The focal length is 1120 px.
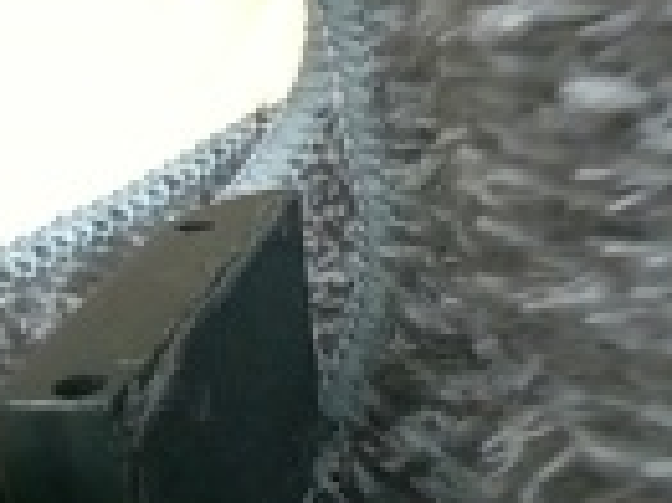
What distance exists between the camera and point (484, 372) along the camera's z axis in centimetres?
9.4

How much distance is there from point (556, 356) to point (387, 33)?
1.27 inches

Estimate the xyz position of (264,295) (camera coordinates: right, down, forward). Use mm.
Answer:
(-5, 3, 91)

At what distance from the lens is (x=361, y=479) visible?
9.7cm

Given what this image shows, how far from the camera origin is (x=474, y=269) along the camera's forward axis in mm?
96

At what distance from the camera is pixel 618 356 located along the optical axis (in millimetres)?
87

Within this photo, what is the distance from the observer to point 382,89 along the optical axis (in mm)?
102

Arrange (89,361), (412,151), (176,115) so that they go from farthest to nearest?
(176,115) > (412,151) > (89,361)

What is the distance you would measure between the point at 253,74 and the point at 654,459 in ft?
0.236

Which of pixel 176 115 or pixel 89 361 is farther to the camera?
pixel 176 115

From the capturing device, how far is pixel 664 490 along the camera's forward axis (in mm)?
83

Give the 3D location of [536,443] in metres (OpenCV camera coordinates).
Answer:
(0.016, 0.016, 0.090)

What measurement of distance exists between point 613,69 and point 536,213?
1.3cm

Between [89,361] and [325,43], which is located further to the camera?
[325,43]

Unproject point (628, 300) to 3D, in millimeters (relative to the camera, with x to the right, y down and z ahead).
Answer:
(23, 4, 86)

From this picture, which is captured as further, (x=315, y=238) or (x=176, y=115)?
(x=176, y=115)

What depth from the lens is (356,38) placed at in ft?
0.335

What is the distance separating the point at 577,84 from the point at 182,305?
3.4 cm

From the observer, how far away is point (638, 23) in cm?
8.4

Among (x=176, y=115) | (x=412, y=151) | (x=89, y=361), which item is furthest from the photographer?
(x=176, y=115)

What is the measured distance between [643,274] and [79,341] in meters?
0.041

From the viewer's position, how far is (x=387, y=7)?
3.90 inches
